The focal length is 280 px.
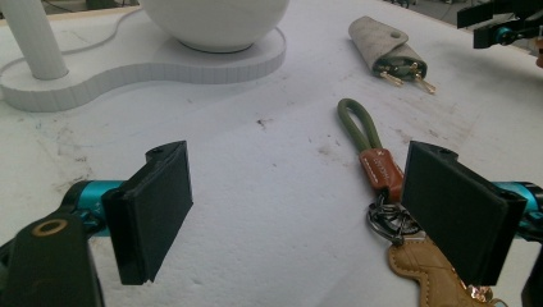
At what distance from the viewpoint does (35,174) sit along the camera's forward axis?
5.68 inches

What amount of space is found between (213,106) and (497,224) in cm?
18.4

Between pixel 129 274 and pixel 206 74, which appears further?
pixel 206 74

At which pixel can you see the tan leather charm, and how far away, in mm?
(427, 274), 131 mm

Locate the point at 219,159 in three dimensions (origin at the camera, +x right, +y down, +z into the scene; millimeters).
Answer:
(-32, 3, 172)

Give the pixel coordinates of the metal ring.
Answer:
[387, 221]

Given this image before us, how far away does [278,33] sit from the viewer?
1.015ft

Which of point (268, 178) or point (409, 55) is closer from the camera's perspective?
point (268, 178)

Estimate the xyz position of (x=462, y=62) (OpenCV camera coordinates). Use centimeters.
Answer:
(26.0, -12.5, 37.5)

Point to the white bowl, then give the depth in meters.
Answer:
[213,21], 0.210 meters

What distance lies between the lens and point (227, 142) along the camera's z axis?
0.604 ft

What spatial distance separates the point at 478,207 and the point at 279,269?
0.084 meters

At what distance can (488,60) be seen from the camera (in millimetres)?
398

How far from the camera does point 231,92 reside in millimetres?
229

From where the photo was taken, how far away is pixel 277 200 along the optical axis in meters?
0.155

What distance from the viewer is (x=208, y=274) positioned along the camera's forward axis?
0.120 m

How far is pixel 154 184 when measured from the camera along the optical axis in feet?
0.247

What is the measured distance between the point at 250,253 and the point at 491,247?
92mm

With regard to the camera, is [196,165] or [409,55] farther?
[409,55]

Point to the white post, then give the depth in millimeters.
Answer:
(31, 39), 166 millimeters

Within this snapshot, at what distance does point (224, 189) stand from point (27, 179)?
0.328ft
